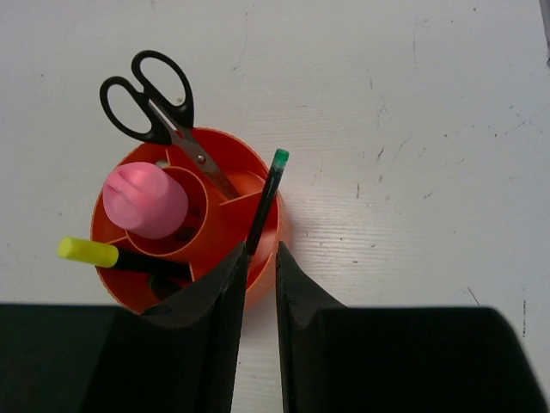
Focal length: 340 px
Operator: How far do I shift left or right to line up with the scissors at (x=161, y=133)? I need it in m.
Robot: 0.082 meters left
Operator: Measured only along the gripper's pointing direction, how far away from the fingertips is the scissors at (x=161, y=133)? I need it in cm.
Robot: About 12.7 centimeters
